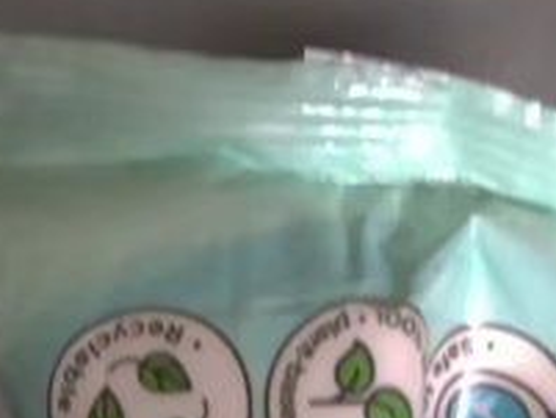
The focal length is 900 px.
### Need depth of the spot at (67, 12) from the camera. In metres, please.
0.174 metres

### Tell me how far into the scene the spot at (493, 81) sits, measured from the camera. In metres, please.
0.176 metres

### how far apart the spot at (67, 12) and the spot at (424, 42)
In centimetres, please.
6.8 centimetres

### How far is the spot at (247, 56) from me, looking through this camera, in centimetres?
17.6 centimetres

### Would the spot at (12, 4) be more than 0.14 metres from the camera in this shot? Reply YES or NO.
YES

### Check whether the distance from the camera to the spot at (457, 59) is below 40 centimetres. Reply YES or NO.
YES

